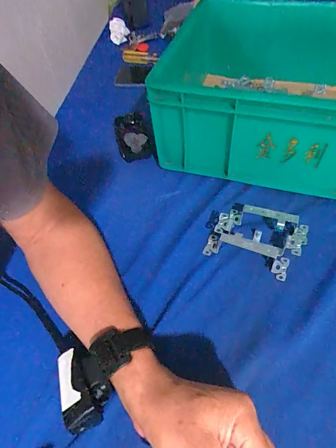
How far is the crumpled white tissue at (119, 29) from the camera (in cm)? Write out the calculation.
Edge pixels: (118, 17), (118, 45)
Physical size ≈ 7.0 cm
Size in the image = 45 − 17 = 28 px
Focal length ≈ 300 px
Distance from the camera = focal length × physical size ÷ size in the image = 300 × 7.0 ÷ 28 = 75.0 cm
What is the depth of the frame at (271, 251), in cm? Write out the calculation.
Edge pixels: (207, 220), (301, 253)
Physical size ≈ 12.9 cm
Size in the image = √((301 − 207)² + (253 − 220)²) = 100 px
Distance from the camera = focal length × physical size ÷ size in the image = 300 × 12.9 ÷ 100 = 38.7 cm
